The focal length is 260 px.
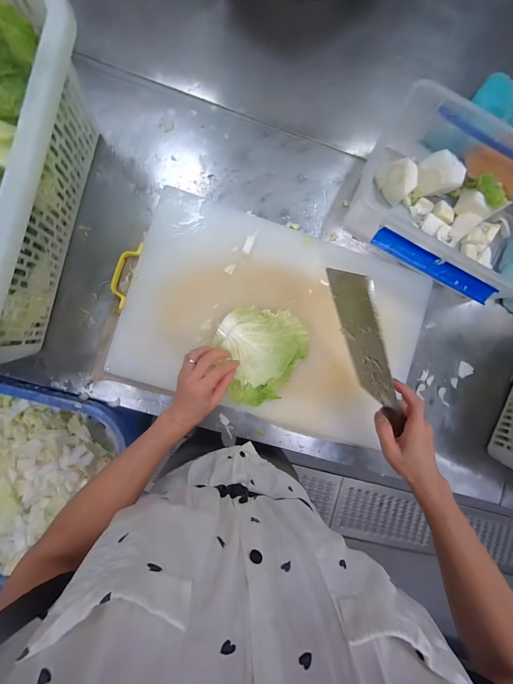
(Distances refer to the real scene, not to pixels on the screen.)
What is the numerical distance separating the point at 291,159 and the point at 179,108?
23.4 centimetres

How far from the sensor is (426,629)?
0.687ft

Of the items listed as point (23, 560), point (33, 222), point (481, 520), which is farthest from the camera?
point (481, 520)

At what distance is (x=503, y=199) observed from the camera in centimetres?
47.3

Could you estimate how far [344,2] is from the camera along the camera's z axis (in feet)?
1.710

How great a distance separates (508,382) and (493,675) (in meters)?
0.476

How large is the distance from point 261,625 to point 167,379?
37.0cm

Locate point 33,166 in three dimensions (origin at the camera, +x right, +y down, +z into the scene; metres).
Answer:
(-0.259, -0.204, 0.298)

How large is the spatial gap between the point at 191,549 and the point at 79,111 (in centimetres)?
59.2

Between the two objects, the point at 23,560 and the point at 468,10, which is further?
the point at 468,10

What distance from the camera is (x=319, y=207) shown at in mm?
511

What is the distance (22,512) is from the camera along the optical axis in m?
0.504

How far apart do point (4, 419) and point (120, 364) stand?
30.5 cm

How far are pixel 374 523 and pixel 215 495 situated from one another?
1.509 meters

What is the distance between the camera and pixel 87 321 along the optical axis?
47.0 cm

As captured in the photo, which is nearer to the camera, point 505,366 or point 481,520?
point 505,366

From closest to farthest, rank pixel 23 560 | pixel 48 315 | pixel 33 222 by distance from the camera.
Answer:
1. pixel 23 560
2. pixel 33 222
3. pixel 48 315

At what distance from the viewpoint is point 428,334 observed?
0.523 m

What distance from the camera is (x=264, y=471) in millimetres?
403

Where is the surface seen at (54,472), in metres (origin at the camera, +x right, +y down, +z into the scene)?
(-0.407, 0.263, 0.516)

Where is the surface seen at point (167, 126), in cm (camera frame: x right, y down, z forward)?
(-17.1, -41.1, 48.9)

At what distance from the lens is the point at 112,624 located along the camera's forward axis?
0.170m

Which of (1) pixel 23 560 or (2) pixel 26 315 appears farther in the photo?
(2) pixel 26 315
